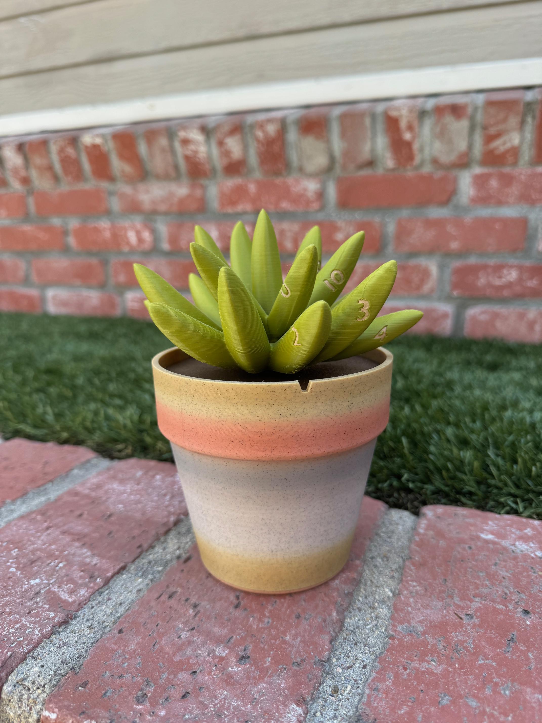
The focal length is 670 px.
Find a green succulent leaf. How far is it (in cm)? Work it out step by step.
Pixel: (241, 323)
Endpoints: (224, 266), (256, 372)
Size in pixels = √((256 − 224)² + (372 − 266)²) = 111 px
Physical size ≈ 3.2 cm
Distance from the camera = focal length × physical size / size in pixels = 670 × 3.2 / 111 = 19.3 cm
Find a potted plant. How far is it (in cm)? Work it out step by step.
Pixel: (273, 401)
Endpoints: (264, 213), (273, 592)
Size in pixels = √((273 − 264)² + (592 − 213)²) = 379 px
Physical size ≈ 11.8 cm
Distance from the camera = focal length × physical size / size in pixels = 670 × 11.8 / 379 = 20.9 cm
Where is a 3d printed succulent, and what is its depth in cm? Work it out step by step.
Pixel: (274, 303)
Endpoints: (147, 301), (422, 314)
Size in pixels = √((422 − 147)² + (314 − 301)²) = 275 px
Physical size ≈ 8.6 cm
Distance from the camera = focal length × physical size / size in pixels = 670 × 8.6 / 275 = 21.0 cm
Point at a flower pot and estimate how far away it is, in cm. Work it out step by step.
Pixel: (274, 468)
Endpoints: (263, 383), (289, 591)
Size in pixels = √((289 − 263)² + (591 − 383)²) = 210 px
Physical size ≈ 6.5 cm
Distance from the camera = focal length × physical size / size in pixels = 670 × 6.5 / 210 = 20.7 cm
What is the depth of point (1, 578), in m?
0.23
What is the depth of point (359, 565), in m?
0.24
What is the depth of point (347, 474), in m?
0.21
